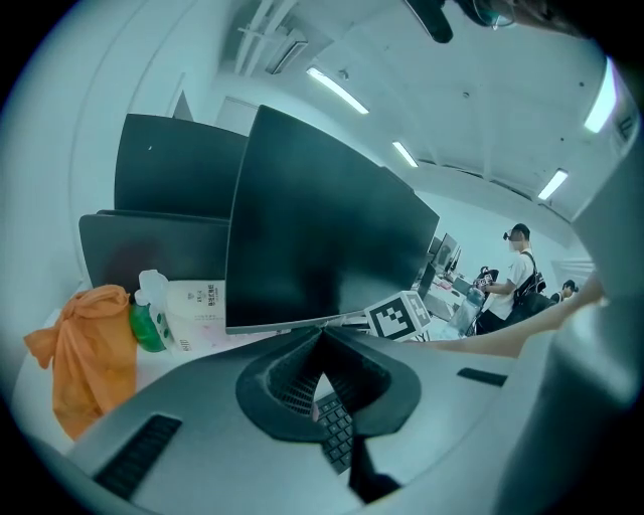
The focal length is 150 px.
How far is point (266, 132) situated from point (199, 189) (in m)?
0.292

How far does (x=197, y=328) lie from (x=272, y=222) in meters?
0.244

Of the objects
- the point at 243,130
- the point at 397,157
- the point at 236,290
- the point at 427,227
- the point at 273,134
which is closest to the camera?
the point at 273,134

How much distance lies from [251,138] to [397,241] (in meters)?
0.337

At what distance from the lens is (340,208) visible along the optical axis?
0.223 meters

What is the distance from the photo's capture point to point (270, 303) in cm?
22.8

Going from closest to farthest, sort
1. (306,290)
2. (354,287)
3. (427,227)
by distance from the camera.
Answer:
1. (306,290)
2. (354,287)
3. (427,227)

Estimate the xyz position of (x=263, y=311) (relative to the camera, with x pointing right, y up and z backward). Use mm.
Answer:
(-92, -90, -227)

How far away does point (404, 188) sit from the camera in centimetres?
27.7

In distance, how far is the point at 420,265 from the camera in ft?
1.466

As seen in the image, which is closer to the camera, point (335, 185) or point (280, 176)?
point (280, 176)

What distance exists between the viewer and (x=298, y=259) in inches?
8.72

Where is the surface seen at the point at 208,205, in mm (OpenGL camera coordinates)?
(-292, 129, -335)

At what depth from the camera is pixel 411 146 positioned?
3.430 meters

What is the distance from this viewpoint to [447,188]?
136.11 inches

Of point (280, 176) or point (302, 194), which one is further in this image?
point (302, 194)

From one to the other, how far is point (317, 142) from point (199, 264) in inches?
12.14

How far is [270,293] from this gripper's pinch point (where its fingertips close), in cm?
14.0

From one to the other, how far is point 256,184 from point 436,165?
5657 mm

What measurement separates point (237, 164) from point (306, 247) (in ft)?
1.034

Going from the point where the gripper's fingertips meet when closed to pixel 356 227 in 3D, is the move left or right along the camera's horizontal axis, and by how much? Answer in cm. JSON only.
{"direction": "right", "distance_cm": 5.3}

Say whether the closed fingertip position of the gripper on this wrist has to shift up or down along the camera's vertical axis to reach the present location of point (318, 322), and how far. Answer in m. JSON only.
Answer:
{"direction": "down", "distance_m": 0.088}

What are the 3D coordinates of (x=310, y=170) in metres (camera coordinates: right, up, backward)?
(-0.013, 0.108, -0.180)

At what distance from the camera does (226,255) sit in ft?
0.570

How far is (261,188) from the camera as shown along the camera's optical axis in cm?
16.2

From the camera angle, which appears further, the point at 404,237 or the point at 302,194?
the point at 404,237

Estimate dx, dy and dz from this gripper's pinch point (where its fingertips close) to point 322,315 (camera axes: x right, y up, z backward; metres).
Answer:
(-0.005, -0.070, -0.189)
